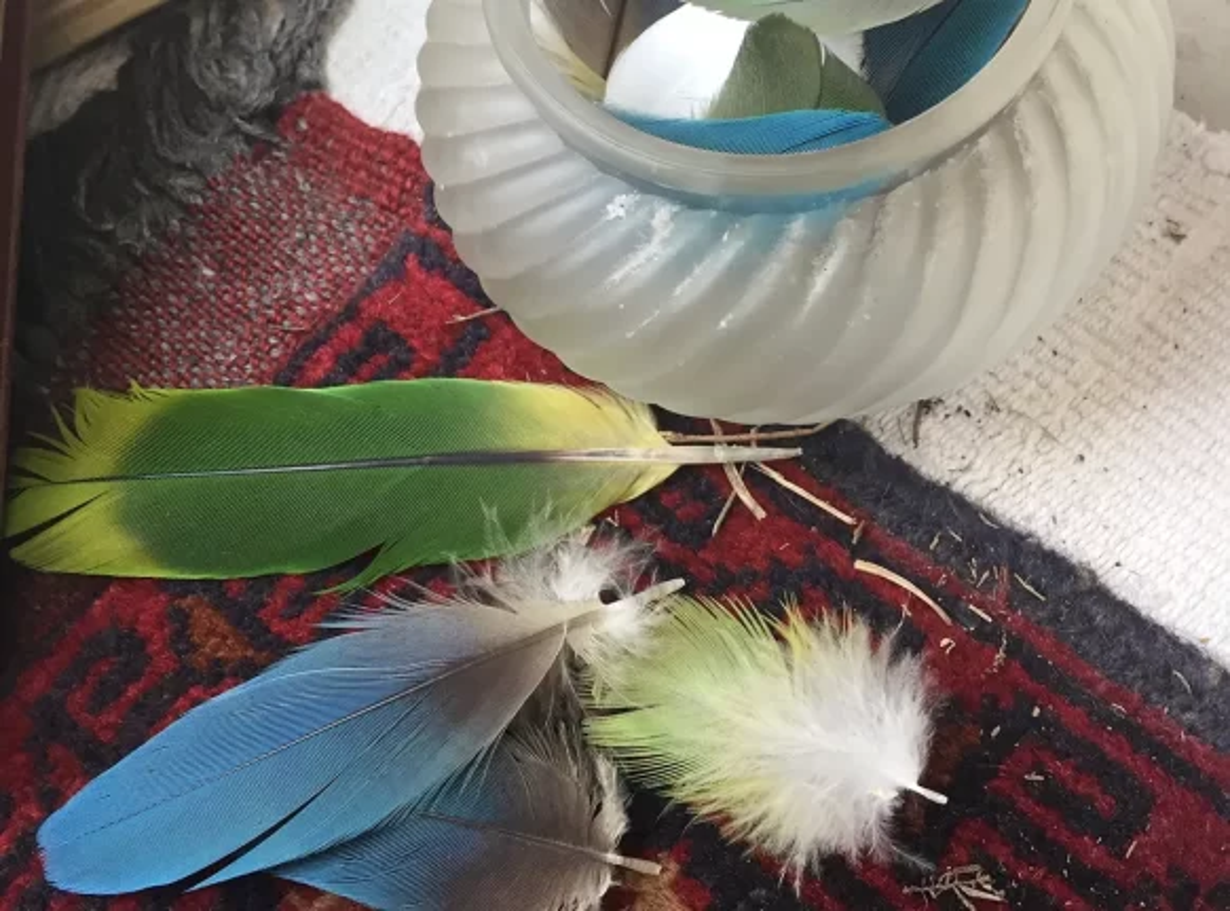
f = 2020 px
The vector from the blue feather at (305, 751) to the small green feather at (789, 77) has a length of 125mm.
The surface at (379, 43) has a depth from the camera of 364mm.
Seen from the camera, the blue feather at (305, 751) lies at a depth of 310mm.
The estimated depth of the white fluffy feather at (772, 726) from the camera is 307mm.
